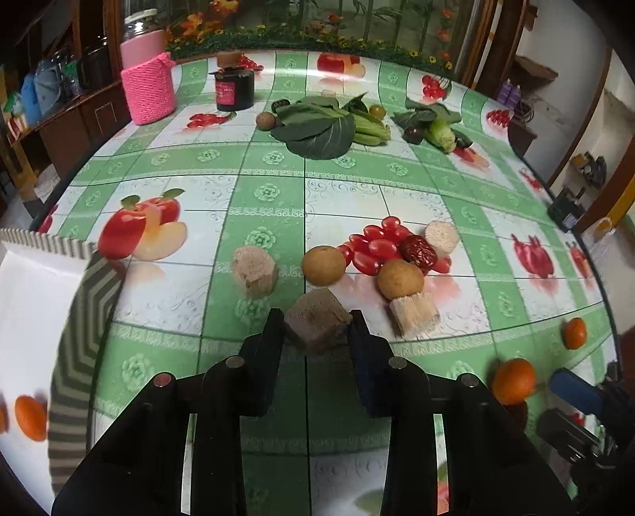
Point (126, 123) sits 267 mm from the camera.
The depth at point (116, 221) is 158 mm.
Of point (220, 352) and point (491, 334), the one farther from the camera is point (491, 334).
A string stretched from point (220, 352) to point (126, 123) would measure 408 mm.
Seen from the camera, point (484, 353) lies at a depth of 131 mm.
Of point (498, 388) and point (520, 296), the one sitting further away is point (520, 296).
